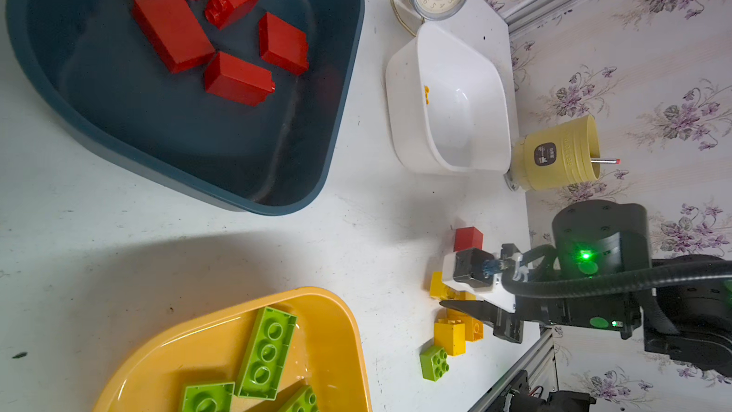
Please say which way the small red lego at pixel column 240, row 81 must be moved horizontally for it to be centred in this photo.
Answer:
right
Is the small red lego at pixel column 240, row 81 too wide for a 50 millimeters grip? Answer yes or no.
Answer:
no
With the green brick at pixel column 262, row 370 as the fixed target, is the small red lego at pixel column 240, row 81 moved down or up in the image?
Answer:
down
